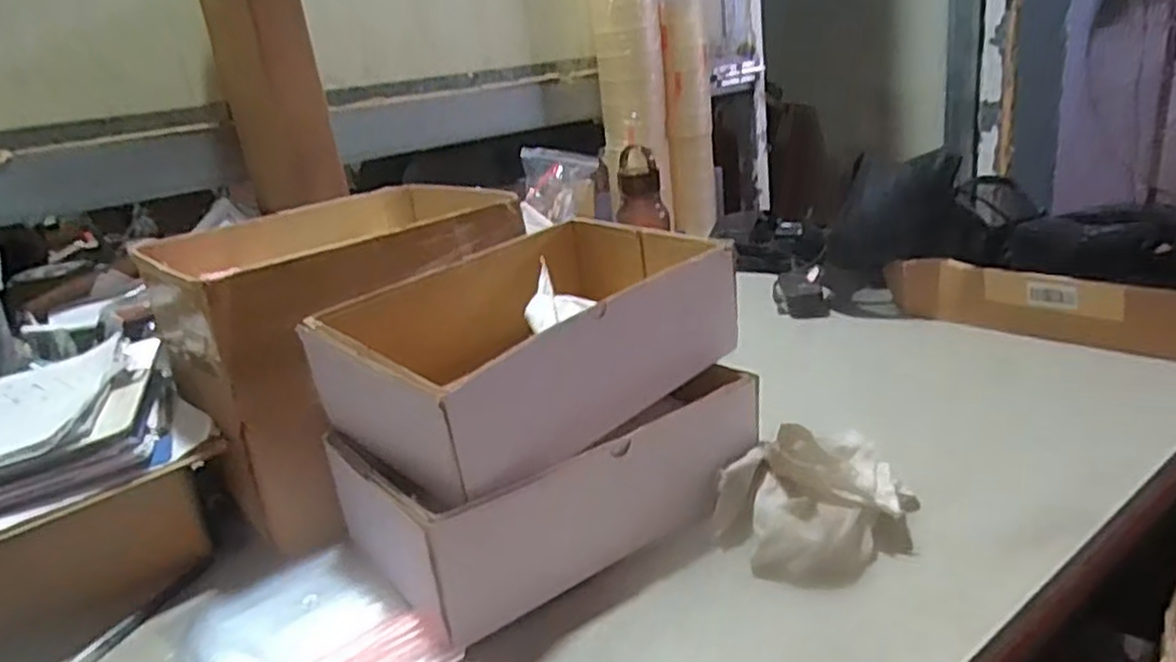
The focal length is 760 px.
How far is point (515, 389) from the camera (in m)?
0.582
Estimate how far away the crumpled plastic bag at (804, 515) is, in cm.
57.9
